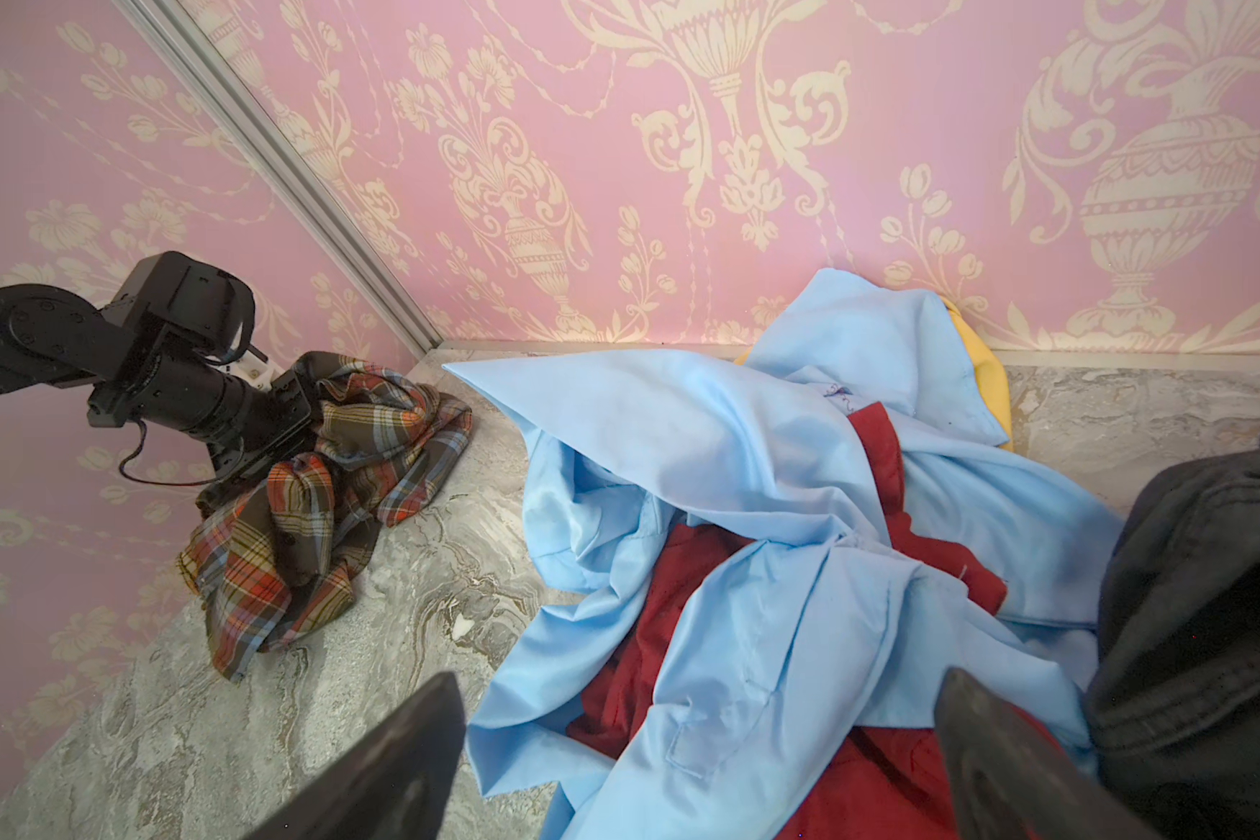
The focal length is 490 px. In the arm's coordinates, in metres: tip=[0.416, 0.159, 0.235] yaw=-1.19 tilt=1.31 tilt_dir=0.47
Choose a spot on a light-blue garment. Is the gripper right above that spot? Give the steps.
Light-blue garment: at (822, 630)
Going straight down, the gripper lands at: (788, 825)
Offset right in the picture ≈ 0.025 m
Offset up in the picture ≈ 0.052 m
Picture right, in the arm's axes = (cos(yaw), sin(yaw)) = (cos(-1.19), sin(-1.19)) = (0.372, -0.928)
Picture up, in the arm's axes = (-sin(yaw), cos(yaw)) = (0.928, 0.372)
Move = offset right * picture right + offset up * picture up = 0.025 * (0.372, -0.928) + 0.052 * (0.928, 0.372) = (0.058, -0.004) m
New position = tip + move = (0.416, 0.159) + (0.058, -0.004) = (0.474, 0.155) m
Length of the move = sqrt(0.058^2 + (-0.004)^2) = 0.058 m
Lined up (within 0.02 m)? 0.058 >= 0.02, so no
